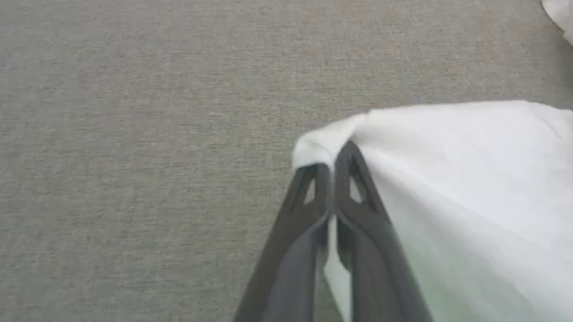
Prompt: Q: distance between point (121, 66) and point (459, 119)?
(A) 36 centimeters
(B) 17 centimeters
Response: (B)

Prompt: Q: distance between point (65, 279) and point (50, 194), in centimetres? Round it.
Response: 4 centimeters

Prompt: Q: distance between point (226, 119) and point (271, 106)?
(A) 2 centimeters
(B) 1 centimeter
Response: (A)

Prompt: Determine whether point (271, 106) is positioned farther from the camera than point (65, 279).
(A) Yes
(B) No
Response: (A)

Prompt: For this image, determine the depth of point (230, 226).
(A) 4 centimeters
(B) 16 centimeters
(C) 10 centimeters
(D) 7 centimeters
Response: (B)

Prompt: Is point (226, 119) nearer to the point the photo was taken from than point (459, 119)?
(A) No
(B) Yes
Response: (A)

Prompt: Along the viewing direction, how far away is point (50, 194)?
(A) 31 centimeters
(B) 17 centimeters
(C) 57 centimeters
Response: (B)

